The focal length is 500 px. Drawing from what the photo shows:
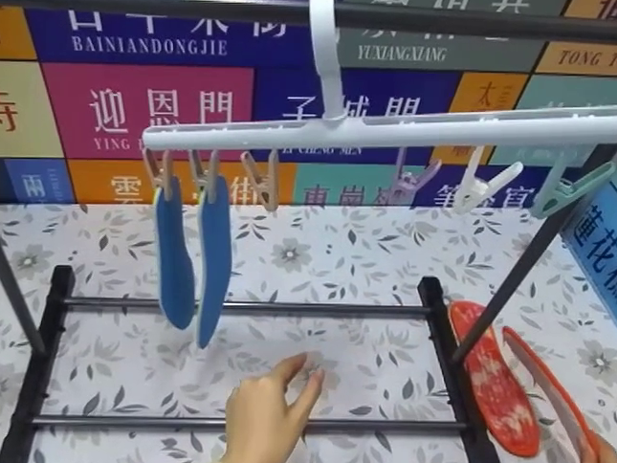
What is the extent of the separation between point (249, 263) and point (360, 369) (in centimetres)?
25.1

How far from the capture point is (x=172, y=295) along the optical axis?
0.589 m

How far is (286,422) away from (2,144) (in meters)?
0.673

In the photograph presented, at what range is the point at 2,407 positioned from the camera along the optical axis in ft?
1.944

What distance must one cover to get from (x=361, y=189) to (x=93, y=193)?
19.38 inches

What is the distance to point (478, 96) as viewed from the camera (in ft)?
2.812

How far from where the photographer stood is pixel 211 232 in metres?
0.520

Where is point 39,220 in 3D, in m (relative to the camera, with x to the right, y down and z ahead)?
(-0.475, -0.022, 0.847)

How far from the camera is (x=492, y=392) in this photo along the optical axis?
0.714 meters

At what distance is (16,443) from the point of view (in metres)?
0.540

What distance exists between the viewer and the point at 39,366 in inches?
24.33

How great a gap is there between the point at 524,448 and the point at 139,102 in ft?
2.400

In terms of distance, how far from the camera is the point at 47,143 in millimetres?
804

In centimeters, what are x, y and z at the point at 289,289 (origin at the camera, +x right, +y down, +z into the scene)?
(-3.1, 9.3, 80.7)

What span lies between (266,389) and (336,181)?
550mm

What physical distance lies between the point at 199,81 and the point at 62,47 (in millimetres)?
198

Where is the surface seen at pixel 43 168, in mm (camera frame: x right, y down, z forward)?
(-459, -110, 839)

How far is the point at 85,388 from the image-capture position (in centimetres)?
63.0
